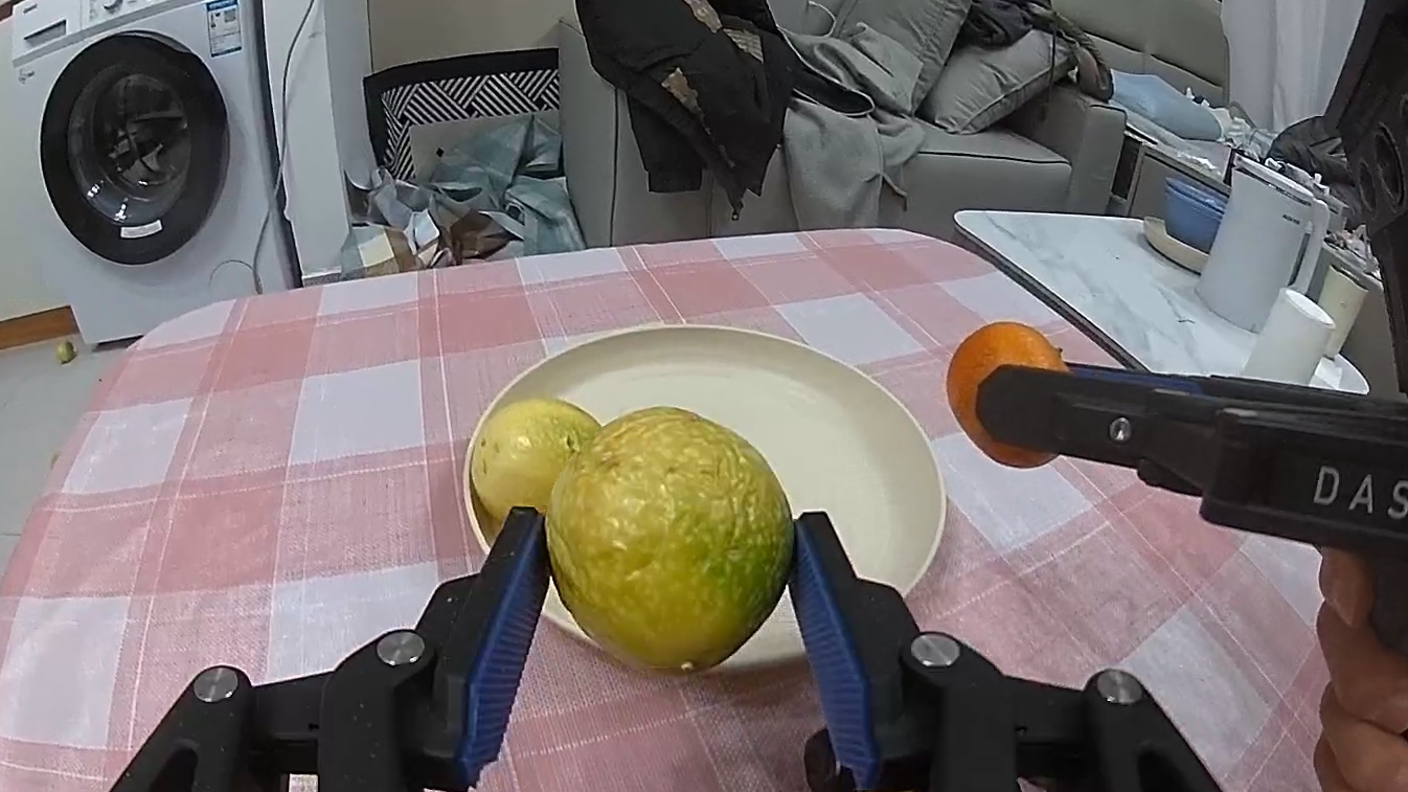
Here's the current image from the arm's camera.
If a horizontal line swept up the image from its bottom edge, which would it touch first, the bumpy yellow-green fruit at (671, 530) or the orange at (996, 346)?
the bumpy yellow-green fruit
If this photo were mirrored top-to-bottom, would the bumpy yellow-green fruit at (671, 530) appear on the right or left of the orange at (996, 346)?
left
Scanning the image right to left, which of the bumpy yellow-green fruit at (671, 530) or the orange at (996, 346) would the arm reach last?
the bumpy yellow-green fruit
